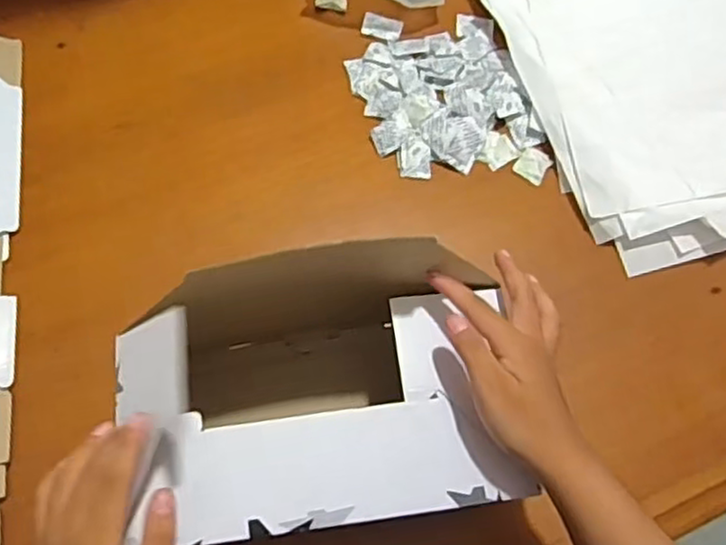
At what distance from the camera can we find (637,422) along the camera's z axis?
1.933ft

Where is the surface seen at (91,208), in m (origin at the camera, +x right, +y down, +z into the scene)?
(-0.254, -0.059, 0.645)

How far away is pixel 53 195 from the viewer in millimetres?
642

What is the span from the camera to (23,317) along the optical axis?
594 millimetres

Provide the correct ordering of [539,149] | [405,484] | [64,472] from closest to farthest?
[64,472]
[405,484]
[539,149]

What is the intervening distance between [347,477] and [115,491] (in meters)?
0.15

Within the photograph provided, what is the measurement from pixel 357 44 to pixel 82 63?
0.923 ft

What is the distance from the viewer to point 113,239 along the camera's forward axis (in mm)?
640

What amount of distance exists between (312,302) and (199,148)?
0.831ft

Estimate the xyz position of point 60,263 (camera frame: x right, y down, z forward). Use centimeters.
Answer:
(-27.3, -0.9, 62.2)

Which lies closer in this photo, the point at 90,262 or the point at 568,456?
the point at 568,456

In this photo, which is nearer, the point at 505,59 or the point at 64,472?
the point at 64,472

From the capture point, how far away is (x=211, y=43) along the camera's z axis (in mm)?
723

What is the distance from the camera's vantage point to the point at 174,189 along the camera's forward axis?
66.6cm

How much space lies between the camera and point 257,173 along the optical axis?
67.5 centimetres

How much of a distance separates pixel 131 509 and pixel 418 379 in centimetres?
20.5

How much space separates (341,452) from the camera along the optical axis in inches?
18.39

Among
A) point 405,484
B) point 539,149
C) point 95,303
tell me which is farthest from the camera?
point 539,149

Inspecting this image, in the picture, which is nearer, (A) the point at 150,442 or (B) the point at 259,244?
(A) the point at 150,442

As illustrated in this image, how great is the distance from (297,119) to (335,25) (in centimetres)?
12.2

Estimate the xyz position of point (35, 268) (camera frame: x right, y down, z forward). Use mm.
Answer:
(-292, -4, 613)

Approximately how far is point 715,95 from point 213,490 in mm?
602

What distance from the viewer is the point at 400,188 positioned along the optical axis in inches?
26.29
